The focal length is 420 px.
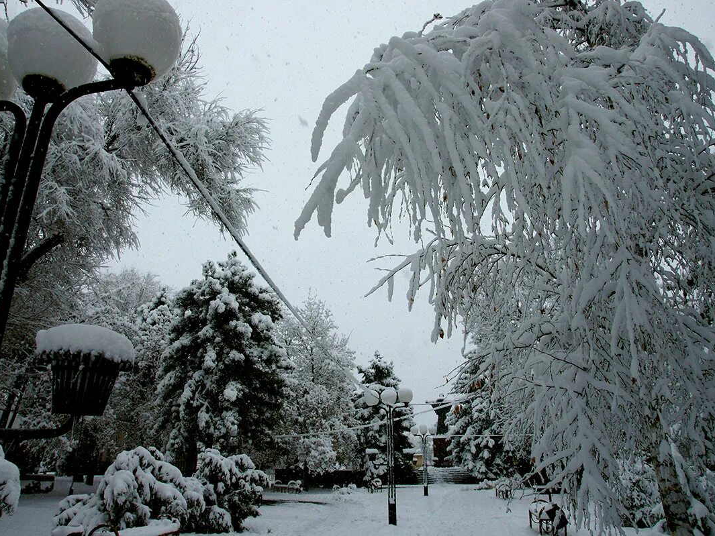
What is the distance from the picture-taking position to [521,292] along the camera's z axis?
5.50m

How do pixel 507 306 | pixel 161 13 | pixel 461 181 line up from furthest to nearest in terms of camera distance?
pixel 507 306, pixel 161 13, pixel 461 181

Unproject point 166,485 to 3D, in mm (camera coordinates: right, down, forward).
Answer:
(-3360, 3818, 7335)

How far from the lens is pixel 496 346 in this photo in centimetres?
390

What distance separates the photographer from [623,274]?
9.48 feet

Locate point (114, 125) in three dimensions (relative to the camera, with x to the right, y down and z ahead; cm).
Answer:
(-482, -283, 828)

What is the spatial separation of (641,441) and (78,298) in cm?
1089

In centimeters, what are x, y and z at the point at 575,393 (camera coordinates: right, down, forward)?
(170, 98, 326)

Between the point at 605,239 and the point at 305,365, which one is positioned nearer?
the point at 605,239

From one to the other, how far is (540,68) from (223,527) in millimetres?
11642

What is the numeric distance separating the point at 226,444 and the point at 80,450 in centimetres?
800

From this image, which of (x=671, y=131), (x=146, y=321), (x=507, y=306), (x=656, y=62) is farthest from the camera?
(x=146, y=321)

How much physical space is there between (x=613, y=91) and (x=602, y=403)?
104 inches

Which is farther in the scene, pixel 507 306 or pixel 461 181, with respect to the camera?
pixel 507 306

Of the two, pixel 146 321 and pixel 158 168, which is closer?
pixel 158 168

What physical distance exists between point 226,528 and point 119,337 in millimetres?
10185

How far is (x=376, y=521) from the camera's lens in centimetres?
1185

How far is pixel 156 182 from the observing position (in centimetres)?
897

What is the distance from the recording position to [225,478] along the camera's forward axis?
10644 millimetres

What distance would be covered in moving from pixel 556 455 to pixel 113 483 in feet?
22.2

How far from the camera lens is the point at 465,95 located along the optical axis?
4.71 ft

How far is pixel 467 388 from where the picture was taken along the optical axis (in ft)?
14.6

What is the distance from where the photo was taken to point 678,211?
10.2 ft
